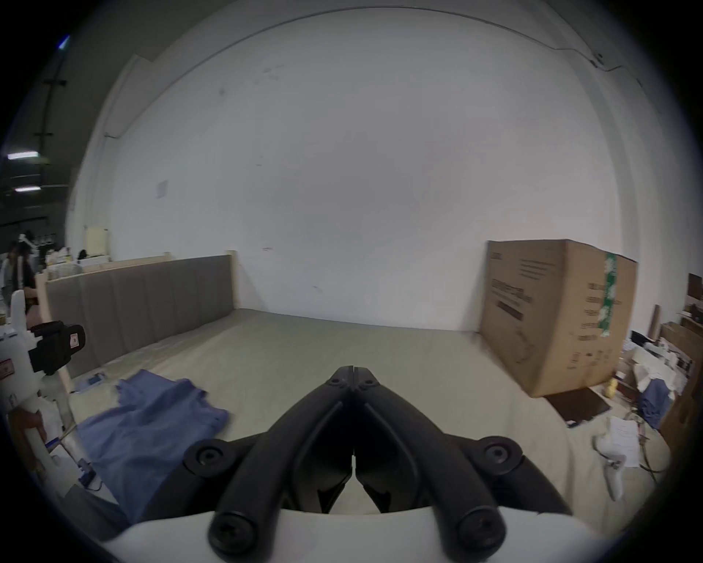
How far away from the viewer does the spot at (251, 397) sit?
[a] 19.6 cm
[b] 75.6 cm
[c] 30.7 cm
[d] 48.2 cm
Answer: d
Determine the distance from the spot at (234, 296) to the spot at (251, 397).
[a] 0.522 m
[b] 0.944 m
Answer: b
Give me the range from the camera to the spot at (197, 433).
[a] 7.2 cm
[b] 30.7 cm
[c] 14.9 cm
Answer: b
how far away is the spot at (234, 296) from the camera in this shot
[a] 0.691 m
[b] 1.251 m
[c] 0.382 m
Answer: b
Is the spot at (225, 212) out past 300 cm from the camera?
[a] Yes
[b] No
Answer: b
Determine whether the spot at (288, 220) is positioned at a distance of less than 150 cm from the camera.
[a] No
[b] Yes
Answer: b
